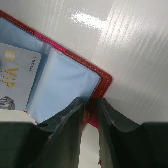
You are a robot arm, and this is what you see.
What distance separates the point at (160, 108) from the camera in cm?
13.0 cm
Figure out the depth difference between the point at (15, 55) and the closer point at (60, 113)
Give it in cm.
4.6 cm
Depth reading at the point at (110, 102) in cm?
14.6 cm
What is the depth value of the point at (62, 162) in cm?
6.2 cm
Where along the depth axis is the pale credit card at pixel (11, 80), counting from the camera in cm?
15.3 cm
Depth estimate for the point at (109, 39), please. Give it in cm.
13.1 cm
